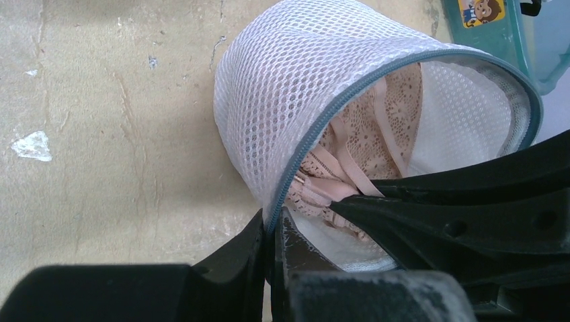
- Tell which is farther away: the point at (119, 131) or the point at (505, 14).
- The point at (505, 14), it's more distant.
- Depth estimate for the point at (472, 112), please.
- Approximately 191 millimetres.
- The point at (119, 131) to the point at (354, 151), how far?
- The distance is about 159 millimetres.
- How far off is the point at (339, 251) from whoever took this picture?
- Depth: 175 millimetres.
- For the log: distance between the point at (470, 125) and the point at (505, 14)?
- It's about 222 millimetres.
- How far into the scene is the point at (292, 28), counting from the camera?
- Approximately 141 millimetres.
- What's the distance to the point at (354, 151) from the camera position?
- Maybe 209 millimetres.
